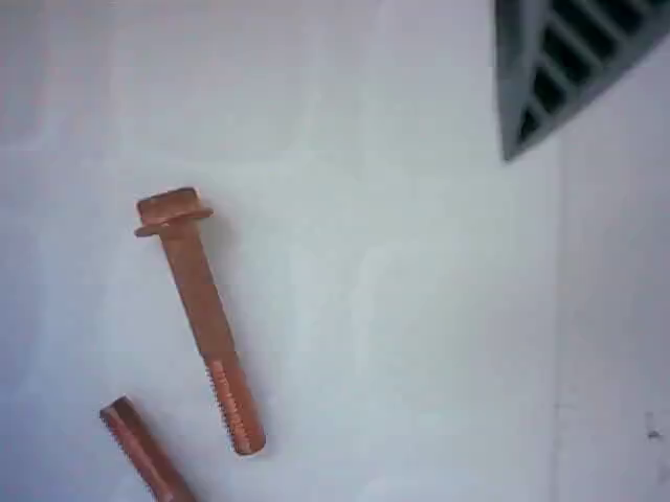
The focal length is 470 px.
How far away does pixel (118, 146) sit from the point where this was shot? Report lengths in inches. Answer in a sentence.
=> I'd estimate 9.0 inches.
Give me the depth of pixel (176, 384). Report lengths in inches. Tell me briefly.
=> About 8.5 inches.
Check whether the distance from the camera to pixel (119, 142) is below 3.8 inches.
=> Nope.
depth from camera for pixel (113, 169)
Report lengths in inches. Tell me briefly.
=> Around 9.0 inches.
